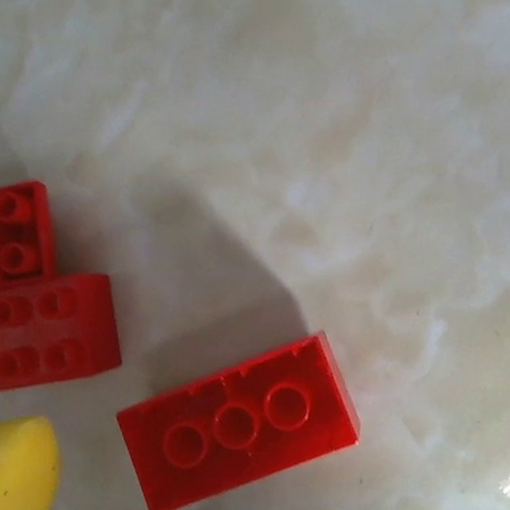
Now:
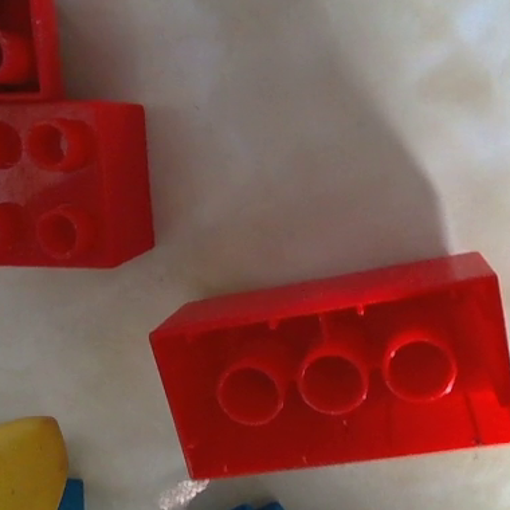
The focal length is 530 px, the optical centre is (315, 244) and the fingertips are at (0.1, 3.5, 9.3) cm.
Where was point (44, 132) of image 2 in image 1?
[47, 298]
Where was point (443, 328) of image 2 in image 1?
[298, 376]
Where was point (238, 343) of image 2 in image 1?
[174, 411]
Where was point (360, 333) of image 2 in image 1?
[249, 390]
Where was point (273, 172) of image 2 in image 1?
[191, 302]
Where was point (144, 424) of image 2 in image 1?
[123, 504]
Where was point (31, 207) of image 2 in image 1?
[39, 345]
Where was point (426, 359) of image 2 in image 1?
[291, 399]
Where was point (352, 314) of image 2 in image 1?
[239, 376]
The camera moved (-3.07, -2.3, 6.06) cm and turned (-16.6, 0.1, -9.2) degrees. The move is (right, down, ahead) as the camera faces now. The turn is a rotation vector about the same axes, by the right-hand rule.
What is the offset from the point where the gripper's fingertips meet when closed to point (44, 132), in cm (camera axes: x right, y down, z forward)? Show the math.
In image 1: (47, 298)
Lens distortion: small
Corrected for the turn = (47, 298) rotated by (16.6, -0.1, 9.2) degrees = (46, 98)
Shift in y = 98 - 132 = -34 px
Pixels from centre = 98 - 244 = -146 px
Depth = (focal length * move down - pixels from centre * move ahead) / shift = (530 * (-2.3) - (-146) * 6.06) / (-34) = (-1219 - (-884.76)) / (-34) = -334.24 / (-34) = 9.8 cm
Right of the camera = (x - centre x) * depth / focal length = (44 - 315) * 9.8 / 530 = -5.0 cm
Down from the camera = (y - centre y) * depth / focal length = (132 - 244) * 9.8 / 530 = -2.1 cm
From the fingertips = (right, down, depth) - fingertips = (-5.0, -2.1, 9.8) - (0.1, 3.5, 9.3) = (-5.1, -5.6, 0.5) cm
If I closed now, would that point be between the fingertips? no
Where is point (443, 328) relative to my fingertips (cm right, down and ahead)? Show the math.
In image 1: (298, 376)
Lens distortion: small
Corrected for the turn = (298, 376) rotated by (16.6, -0.1, 9.2) degrees = (289, 216)
Shift in x = 289 - 443 = -154 px
Pixels from centre = 289 - 315 = -26 px
Depth = (focal length * move right - pixels from centre * move ahead) / shift = (530 * (-3.07) - (-26) * 6.06) / (-154) = (-1627.1 - (-157.56)) / (-154) = -1469.54 / (-154) = 9.5 cm
Right of the camera = (x - centre x) * depth / focal length = (443 - 315) * 9.5 / 530 = 2.3 cm
Down from the camera = (y - centre y) * depth / focal length = (328 - 244) * 9.5 / 530 = 1.5 cm
From the fingertips = (right, down, depth) - fingertips = (2.3, 1.5, 9.5) - (0.1, 3.5, 9.3) = (2.2, -2.0, 0.2) cm
If I closed now, would that point be between the fingertips? maybe
